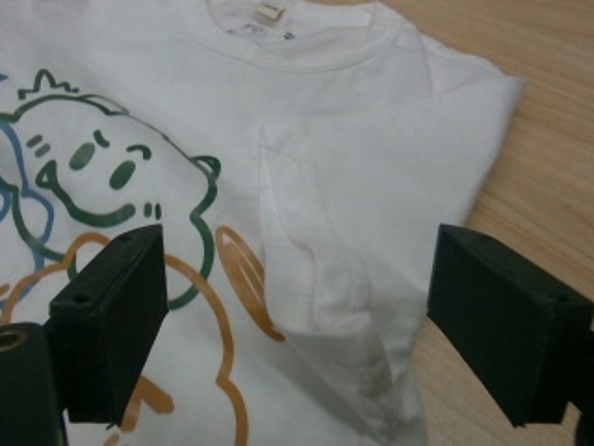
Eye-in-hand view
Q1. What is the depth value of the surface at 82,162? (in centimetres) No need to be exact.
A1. 17

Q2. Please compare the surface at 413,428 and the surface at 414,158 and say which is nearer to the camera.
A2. surface at 413,428

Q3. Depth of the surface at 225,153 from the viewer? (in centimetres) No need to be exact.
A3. 18

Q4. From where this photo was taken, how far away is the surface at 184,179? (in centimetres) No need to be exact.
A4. 17

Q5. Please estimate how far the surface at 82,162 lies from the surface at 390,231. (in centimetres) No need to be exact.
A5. 13

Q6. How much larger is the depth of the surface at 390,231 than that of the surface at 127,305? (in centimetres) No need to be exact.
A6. 10

